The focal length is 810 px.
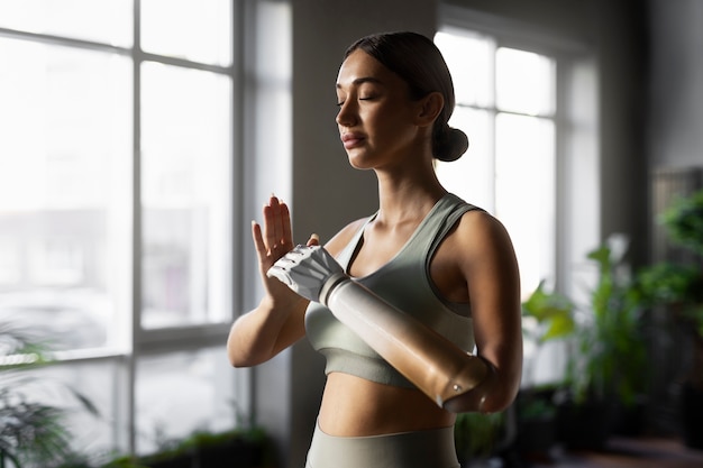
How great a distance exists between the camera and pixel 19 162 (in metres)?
3.49

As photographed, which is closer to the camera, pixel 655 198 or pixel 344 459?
pixel 344 459

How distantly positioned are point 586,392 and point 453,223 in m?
4.37

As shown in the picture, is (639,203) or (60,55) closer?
(60,55)

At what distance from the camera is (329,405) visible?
137 cm

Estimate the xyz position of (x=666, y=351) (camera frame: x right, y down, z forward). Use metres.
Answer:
(2.27, 0.85, 5.82)

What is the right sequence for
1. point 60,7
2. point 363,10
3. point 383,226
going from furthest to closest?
point 60,7 > point 363,10 > point 383,226

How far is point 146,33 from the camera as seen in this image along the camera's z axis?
382cm

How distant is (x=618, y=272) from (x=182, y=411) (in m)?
3.40

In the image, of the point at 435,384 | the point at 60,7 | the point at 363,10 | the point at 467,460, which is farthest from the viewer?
the point at 467,460

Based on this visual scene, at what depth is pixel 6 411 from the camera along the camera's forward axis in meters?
2.72

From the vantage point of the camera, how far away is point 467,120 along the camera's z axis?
195 inches

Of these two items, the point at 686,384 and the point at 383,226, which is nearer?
the point at 383,226

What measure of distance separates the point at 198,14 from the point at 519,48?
8.10 ft

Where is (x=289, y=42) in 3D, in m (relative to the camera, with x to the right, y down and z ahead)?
(-0.29, -0.89, 3.74)

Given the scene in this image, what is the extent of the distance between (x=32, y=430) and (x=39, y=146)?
1356mm

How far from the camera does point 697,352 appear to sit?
5246mm

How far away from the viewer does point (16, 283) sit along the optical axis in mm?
3471

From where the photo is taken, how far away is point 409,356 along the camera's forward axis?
1146 millimetres

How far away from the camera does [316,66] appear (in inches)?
141

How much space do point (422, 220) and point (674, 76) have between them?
514cm

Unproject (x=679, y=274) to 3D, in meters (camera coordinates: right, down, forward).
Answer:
(2.10, 0.26, 5.16)

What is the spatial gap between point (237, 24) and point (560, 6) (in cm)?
262
